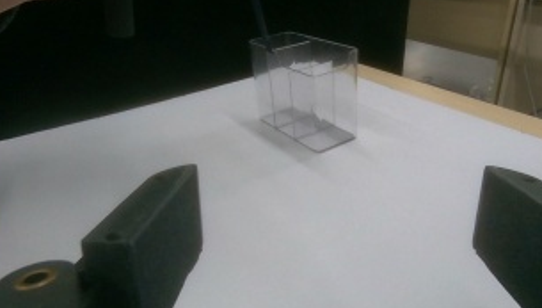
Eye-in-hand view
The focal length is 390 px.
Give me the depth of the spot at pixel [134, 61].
1047 mm
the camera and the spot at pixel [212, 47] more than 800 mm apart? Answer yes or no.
yes
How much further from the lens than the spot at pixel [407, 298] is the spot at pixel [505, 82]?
1342 mm
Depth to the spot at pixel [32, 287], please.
64 mm
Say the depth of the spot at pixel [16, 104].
1075 mm
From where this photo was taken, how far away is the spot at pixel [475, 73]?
2226 mm
